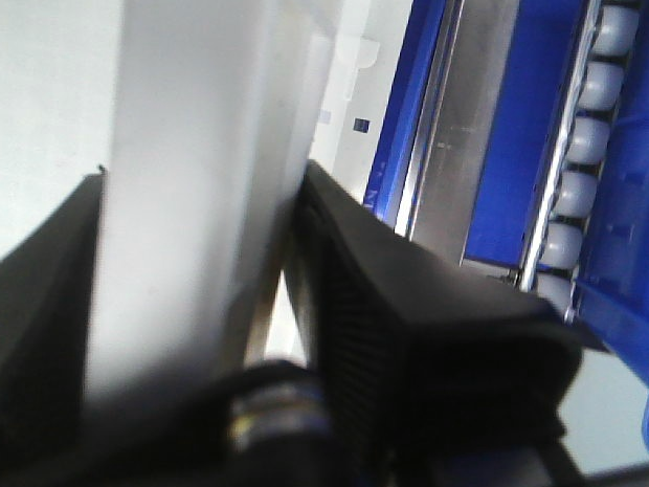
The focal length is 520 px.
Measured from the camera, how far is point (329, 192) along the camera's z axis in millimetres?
106

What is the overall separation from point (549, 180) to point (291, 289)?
0.269 m

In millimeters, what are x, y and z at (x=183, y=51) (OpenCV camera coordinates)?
(-20, -27, 72)

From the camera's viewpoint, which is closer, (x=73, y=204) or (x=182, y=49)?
(x=182, y=49)

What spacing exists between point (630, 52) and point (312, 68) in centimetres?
30.2

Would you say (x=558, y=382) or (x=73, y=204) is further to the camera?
(x=73, y=204)

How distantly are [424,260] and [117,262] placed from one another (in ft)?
0.154

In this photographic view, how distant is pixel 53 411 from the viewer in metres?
0.075

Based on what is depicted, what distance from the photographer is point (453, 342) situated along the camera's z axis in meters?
0.057

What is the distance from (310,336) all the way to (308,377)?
4.0cm

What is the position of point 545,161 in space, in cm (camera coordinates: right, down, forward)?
(14.5, -5.4, 34.0)

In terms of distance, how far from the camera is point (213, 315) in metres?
0.082

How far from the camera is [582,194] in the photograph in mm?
335

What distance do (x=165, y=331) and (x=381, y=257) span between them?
35 mm

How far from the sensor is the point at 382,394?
6.3 cm

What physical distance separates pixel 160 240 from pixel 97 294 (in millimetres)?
13

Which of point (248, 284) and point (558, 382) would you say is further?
point (248, 284)

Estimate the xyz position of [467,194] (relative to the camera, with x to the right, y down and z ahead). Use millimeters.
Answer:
(84, -29, 305)

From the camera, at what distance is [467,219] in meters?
0.311

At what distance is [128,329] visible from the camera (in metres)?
0.079

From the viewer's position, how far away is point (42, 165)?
322 mm
